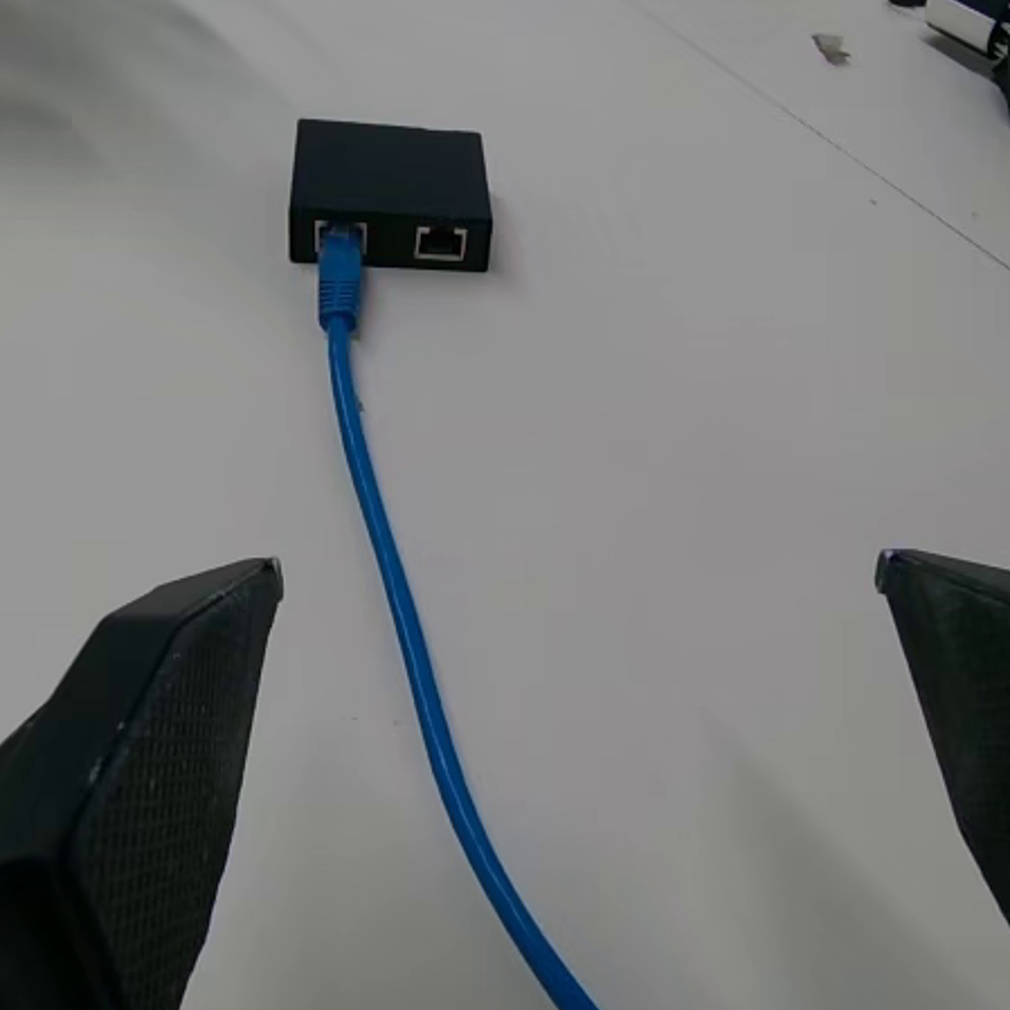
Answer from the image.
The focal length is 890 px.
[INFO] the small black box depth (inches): 9.7
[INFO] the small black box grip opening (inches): 2.1
